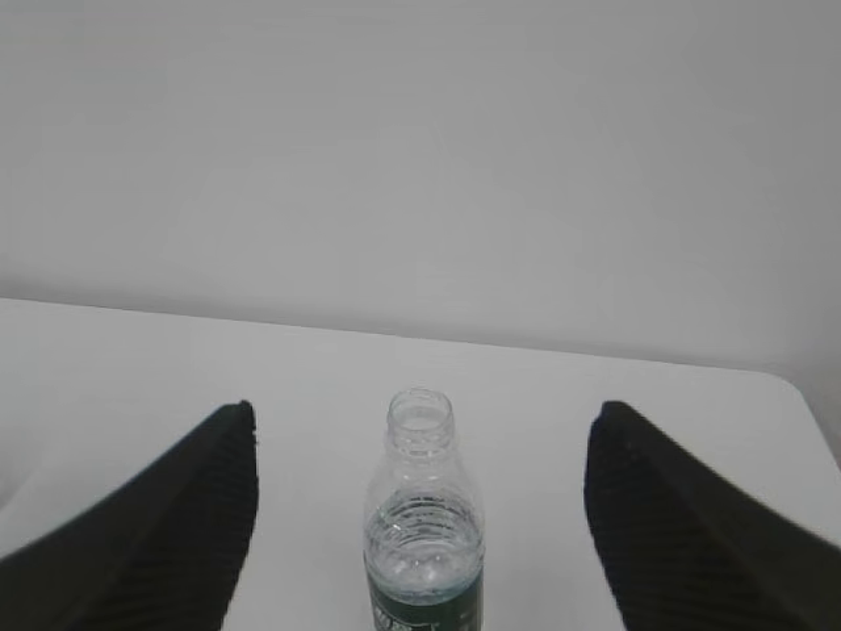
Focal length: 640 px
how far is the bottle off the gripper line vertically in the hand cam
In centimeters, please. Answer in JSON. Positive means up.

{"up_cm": -14.9}

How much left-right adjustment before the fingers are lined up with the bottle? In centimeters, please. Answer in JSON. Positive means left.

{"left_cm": -0.5}

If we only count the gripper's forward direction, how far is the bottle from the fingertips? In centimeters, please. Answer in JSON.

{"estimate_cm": 12.7}

